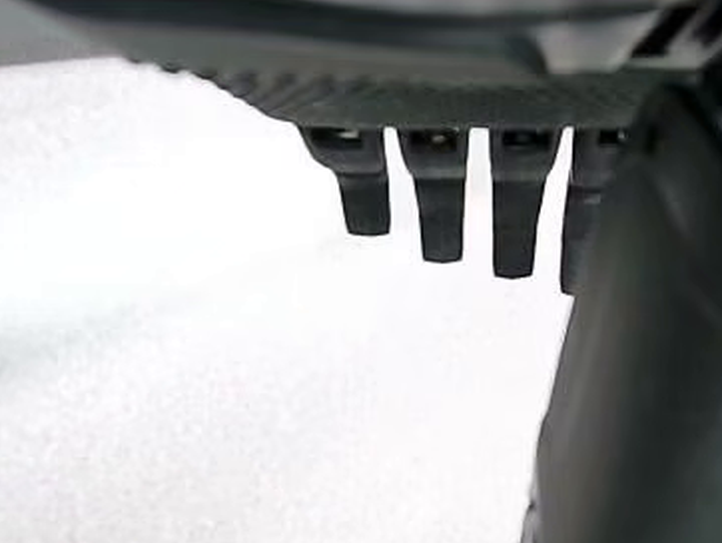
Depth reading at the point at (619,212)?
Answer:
5.9cm
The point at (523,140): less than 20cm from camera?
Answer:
Yes
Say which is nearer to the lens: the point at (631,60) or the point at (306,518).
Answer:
The point at (631,60)
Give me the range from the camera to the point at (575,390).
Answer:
6.5cm
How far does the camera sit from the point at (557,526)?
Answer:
6.8cm
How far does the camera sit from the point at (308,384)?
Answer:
71.6cm
